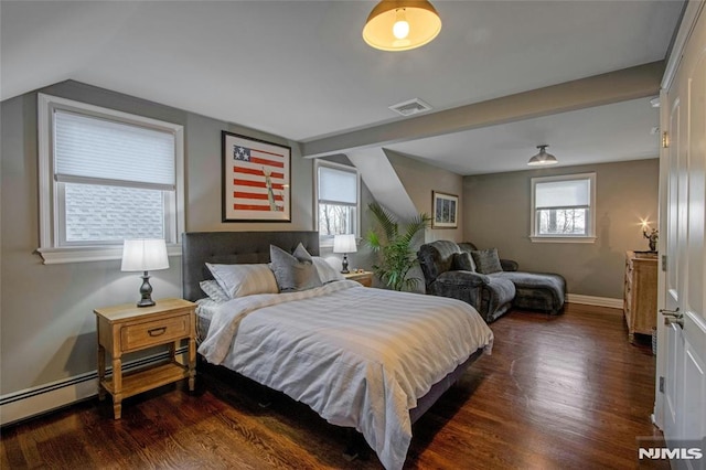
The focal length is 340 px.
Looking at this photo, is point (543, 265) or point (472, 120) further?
point (543, 265)

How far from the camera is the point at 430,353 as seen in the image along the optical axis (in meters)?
2.05

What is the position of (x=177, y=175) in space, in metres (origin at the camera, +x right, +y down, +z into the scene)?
(-1.60, -0.54, 3.06)

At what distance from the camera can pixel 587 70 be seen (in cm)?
226

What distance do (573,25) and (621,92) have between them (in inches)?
32.1

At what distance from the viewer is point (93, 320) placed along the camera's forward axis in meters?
2.57

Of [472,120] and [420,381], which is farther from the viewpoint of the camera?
[472,120]

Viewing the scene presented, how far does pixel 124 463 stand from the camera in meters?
1.85

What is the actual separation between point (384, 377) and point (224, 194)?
252cm

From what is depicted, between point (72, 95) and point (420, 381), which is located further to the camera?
point (72, 95)

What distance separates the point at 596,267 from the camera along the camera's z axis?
5.61 metres

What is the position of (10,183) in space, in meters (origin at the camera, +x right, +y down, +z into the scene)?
(-2.25, -0.34, 2.21)

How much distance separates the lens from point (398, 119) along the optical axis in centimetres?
331

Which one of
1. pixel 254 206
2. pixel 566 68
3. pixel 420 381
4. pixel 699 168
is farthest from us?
pixel 254 206

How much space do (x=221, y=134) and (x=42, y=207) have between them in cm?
156

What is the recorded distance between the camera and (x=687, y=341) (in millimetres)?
1461

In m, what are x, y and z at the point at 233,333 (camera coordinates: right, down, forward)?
(-0.87, 0.72, 2.46)

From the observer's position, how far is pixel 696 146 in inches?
53.4

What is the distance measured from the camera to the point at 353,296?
10.0ft

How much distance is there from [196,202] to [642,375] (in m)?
4.27

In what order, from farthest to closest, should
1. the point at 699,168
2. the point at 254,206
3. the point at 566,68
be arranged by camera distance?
1. the point at 254,206
2. the point at 566,68
3. the point at 699,168

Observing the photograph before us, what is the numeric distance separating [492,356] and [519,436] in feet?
4.37

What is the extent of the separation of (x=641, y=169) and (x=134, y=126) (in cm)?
678
